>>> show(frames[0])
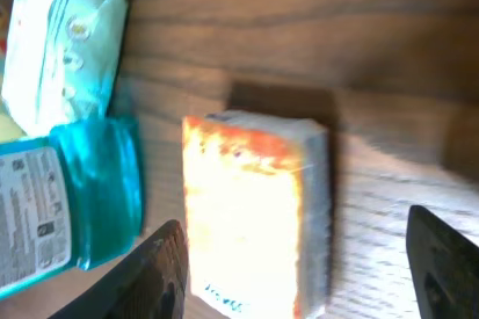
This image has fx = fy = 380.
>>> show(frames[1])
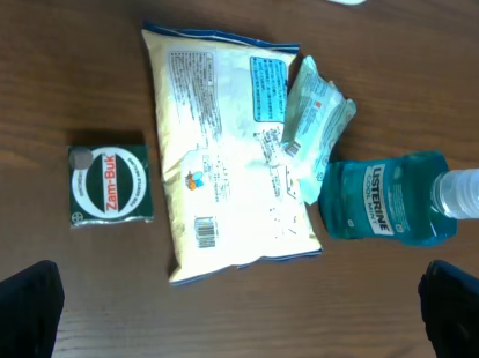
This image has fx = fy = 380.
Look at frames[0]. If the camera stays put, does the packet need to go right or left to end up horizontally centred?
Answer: right
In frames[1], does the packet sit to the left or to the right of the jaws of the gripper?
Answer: right
